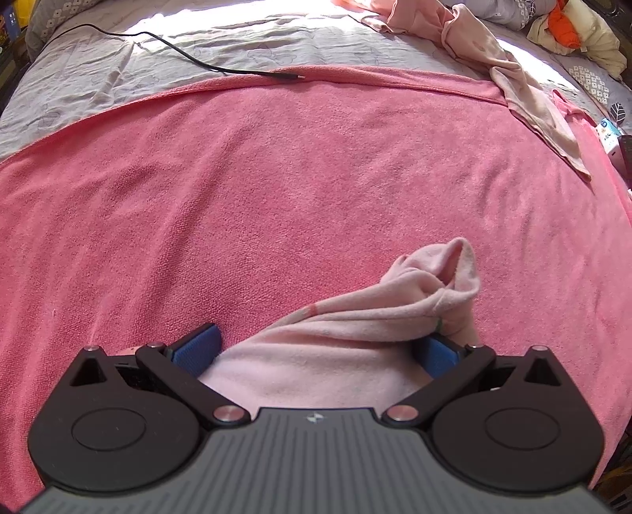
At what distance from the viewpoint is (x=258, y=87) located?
0.764 ft

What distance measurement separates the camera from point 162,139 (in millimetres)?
189

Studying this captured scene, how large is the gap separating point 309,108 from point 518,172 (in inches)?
8.57

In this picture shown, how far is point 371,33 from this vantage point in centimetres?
34.7

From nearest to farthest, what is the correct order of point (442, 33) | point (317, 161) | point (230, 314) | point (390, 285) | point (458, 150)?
point (390, 285) → point (230, 314) → point (317, 161) → point (458, 150) → point (442, 33)

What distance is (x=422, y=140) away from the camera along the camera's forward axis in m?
0.233

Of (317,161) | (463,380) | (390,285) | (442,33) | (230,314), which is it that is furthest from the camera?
(442,33)

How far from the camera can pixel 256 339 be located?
11.7cm

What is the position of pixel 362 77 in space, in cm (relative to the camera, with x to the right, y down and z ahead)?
(4.3, -17.9, 25.5)

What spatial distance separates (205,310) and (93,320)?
7.0 centimetres

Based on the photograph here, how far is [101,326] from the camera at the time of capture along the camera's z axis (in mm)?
126

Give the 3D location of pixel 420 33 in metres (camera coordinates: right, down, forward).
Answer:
(0.164, -0.365, 0.361)

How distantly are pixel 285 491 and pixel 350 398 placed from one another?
7.1cm

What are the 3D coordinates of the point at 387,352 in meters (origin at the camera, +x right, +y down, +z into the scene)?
(0.028, 0.040, 0.118)

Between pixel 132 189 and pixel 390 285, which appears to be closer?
pixel 390 285

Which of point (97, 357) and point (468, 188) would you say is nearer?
point (97, 357)

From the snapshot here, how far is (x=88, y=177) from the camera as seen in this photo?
16.4cm

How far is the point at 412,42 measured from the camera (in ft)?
1.182

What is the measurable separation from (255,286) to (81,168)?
0.566 ft

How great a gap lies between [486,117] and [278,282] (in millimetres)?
313

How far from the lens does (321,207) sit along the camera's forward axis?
18.2 centimetres

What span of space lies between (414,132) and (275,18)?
0.286 m

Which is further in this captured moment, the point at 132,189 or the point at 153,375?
the point at 132,189
